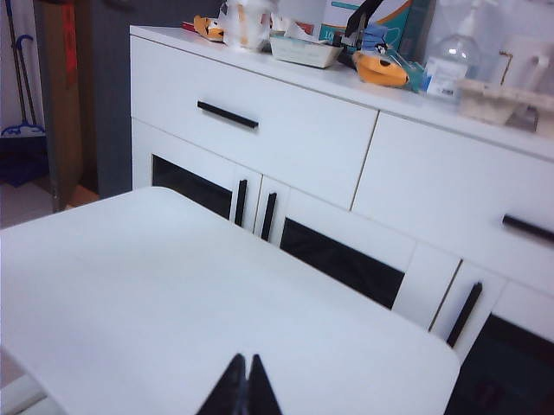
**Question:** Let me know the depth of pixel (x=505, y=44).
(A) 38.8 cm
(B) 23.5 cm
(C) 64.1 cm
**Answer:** C

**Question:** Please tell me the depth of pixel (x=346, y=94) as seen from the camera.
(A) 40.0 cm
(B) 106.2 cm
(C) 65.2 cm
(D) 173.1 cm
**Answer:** C

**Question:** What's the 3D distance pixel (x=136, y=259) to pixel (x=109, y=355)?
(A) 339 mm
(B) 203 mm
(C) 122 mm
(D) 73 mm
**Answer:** B

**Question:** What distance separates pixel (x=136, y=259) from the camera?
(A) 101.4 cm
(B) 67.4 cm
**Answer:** B

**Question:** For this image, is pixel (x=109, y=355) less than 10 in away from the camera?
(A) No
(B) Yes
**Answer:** A

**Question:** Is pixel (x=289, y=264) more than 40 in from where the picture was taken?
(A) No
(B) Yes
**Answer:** A

